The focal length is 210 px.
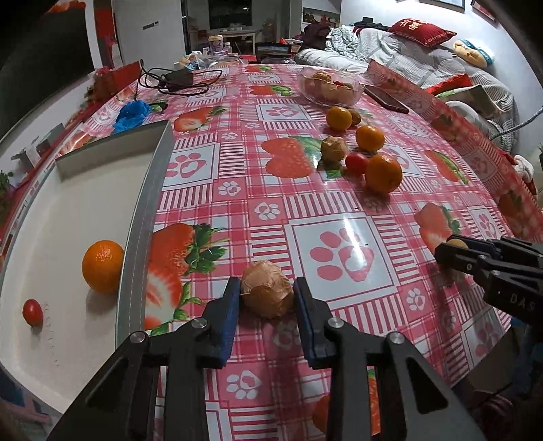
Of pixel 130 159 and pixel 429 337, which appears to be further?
pixel 130 159

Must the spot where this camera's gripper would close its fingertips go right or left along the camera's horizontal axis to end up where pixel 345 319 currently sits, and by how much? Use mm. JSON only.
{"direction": "right", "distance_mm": 49}

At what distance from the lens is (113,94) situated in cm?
142.5

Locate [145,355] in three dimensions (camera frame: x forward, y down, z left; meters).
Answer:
(0.056, 0.045, 0.043)

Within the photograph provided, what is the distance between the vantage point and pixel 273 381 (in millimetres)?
93

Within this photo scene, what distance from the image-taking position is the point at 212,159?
0.656 feet

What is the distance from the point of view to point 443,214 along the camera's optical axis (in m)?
0.167

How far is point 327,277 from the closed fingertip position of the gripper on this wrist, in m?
0.041

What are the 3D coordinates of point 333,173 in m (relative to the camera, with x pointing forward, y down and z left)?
(0.191, -0.056, -0.066)

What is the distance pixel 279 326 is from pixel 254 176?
130 millimetres

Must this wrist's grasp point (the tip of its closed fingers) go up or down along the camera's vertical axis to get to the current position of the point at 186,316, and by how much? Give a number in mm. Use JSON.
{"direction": "down", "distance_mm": 18}

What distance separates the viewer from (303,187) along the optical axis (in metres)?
0.179

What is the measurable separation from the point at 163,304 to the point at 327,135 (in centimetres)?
25.3

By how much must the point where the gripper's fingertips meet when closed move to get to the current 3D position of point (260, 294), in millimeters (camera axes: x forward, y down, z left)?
(-26, -2, 3)

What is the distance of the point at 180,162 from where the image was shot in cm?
20.3

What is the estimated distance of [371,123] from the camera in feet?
0.899

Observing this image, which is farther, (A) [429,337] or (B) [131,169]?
(B) [131,169]

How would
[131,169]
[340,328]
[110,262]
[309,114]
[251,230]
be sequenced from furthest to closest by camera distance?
[309,114] → [131,169] → [251,230] → [110,262] → [340,328]

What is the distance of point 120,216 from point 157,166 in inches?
2.25

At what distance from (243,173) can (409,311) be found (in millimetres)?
180

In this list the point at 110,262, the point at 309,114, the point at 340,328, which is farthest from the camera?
the point at 309,114

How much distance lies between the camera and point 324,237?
149 mm

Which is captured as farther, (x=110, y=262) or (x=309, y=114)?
(x=309, y=114)

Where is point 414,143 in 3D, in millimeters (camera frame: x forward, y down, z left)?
(255, -145, -244)

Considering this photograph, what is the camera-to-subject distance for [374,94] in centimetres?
36.8

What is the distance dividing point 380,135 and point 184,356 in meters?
0.266

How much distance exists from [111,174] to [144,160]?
0.047m
